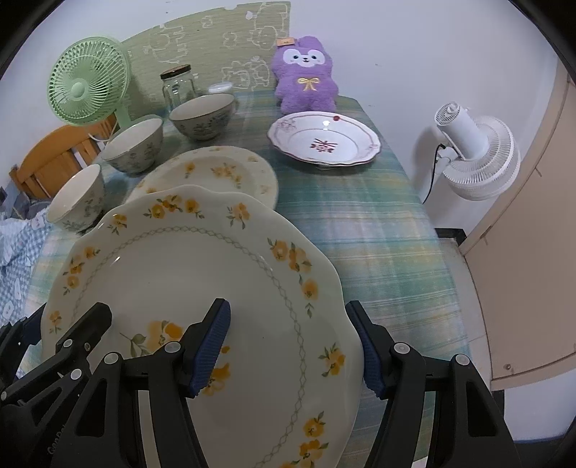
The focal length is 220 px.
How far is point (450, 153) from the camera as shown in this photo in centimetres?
44.7

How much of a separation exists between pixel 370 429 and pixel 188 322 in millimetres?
171

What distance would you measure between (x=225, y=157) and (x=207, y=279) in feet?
0.672

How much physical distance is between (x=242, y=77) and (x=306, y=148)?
1.129 ft

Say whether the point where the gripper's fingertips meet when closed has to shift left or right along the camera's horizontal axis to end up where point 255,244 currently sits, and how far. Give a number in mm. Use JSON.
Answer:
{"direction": "left", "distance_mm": 19}

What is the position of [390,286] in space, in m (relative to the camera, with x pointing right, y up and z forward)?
(0.105, -0.040, 0.204)

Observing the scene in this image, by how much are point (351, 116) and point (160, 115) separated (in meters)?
0.503

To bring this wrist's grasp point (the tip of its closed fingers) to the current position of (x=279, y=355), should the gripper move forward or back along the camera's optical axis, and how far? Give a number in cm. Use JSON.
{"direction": "back", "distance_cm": 2.6}

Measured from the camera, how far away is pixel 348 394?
0.246ft

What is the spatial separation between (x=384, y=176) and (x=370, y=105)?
0.383 m

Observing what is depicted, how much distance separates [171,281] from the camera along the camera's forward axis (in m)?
0.131

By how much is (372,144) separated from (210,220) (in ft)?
0.923

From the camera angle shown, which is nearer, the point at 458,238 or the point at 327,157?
the point at 327,157

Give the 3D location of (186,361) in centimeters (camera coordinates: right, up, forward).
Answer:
(-3.6, -4.2, 6.7)

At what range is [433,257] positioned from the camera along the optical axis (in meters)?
0.220

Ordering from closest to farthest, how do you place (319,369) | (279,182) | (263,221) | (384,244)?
(319,369), (263,221), (384,244), (279,182)

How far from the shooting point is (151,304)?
123 mm

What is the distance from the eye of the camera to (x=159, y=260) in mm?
134

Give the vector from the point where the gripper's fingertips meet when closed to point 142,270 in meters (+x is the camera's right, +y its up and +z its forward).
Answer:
(-0.102, 0.020, 0.002)

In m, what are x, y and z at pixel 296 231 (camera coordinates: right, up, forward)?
(0.005, 0.008, 0.114)

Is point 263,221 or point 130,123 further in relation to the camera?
point 130,123

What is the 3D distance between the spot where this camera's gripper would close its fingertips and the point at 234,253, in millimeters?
46

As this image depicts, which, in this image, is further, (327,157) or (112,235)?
(327,157)

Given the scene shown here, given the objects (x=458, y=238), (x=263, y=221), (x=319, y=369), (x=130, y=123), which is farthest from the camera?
(x=458, y=238)

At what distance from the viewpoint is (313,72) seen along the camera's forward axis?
35.0cm

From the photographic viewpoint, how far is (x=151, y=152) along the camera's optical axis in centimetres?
28.8

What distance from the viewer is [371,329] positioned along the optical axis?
0.285 ft
